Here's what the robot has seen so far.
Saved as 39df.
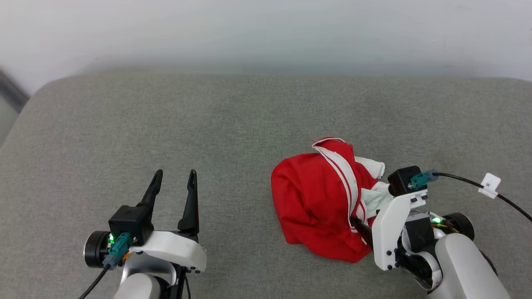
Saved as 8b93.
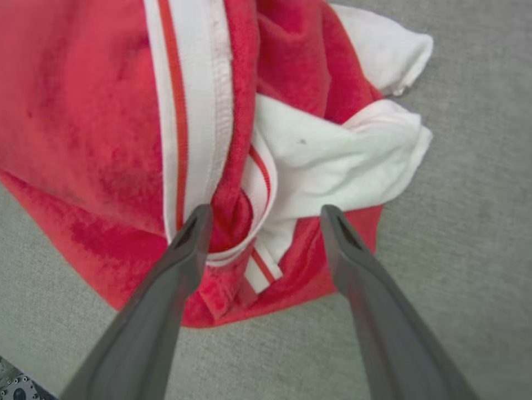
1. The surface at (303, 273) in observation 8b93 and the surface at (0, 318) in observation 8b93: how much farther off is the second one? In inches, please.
The distance from the camera to the surface at (0, 318) in observation 8b93 exceeds that to the surface at (303, 273) in observation 8b93 by 2.0 in.
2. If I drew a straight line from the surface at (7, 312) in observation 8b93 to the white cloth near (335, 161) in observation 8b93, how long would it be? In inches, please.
Taking depth into account, the surface at (7, 312) in observation 8b93 and the white cloth near (335, 161) in observation 8b93 are 9.3 in apart.
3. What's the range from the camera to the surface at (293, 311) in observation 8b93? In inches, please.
The distance between the lens and the surface at (293, 311) in observation 8b93 is 5.4 in.
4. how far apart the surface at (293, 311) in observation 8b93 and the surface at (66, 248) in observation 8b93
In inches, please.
The distance from the surface at (293, 311) in observation 8b93 to the surface at (66, 248) in observation 8b93 is 4.4 in.
